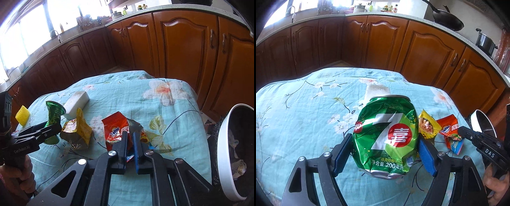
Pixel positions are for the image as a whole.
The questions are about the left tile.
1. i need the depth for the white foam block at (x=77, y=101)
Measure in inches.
about 8 in
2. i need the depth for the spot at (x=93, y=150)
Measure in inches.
about 6 in
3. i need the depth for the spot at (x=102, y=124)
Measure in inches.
about 7 in
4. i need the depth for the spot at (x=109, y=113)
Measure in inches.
about 8 in
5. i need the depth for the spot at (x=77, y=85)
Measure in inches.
about 13 in
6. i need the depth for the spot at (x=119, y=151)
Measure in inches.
about 3 in
